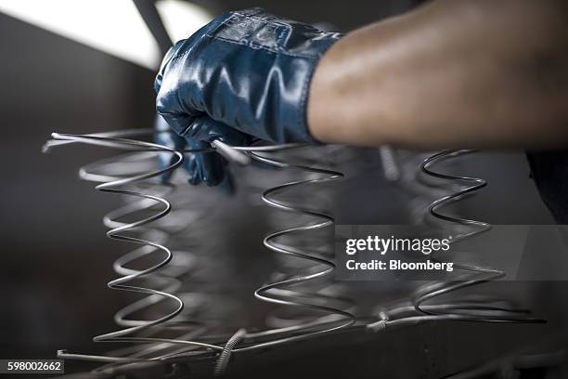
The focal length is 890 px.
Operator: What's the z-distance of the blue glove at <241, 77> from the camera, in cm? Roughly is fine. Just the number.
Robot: 59
